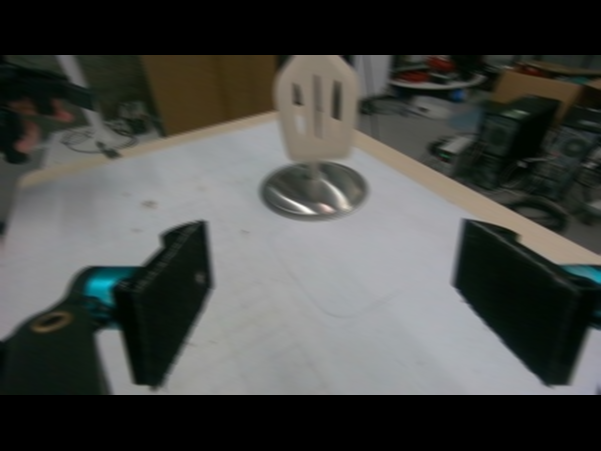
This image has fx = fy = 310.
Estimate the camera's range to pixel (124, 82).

2113 mm

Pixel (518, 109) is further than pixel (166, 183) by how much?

946 mm

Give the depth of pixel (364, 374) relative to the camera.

229 mm

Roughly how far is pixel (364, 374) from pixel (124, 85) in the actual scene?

2523 mm

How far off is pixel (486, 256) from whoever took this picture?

86 mm

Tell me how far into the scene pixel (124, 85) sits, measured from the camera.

2123 mm

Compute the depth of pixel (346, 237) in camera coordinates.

350 mm

